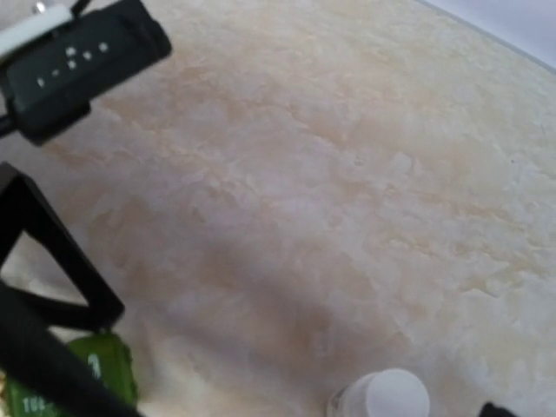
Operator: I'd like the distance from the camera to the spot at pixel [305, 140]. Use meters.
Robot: 0.304 meters
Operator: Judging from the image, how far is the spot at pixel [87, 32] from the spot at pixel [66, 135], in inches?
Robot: 7.6 inches
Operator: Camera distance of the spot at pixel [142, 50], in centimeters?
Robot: 12.0 centimeters
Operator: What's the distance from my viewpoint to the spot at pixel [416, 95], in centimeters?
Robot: 34.0 centimeters
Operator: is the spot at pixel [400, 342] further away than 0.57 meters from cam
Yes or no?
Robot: No
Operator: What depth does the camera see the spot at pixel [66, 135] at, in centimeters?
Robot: 28.4 centimeters
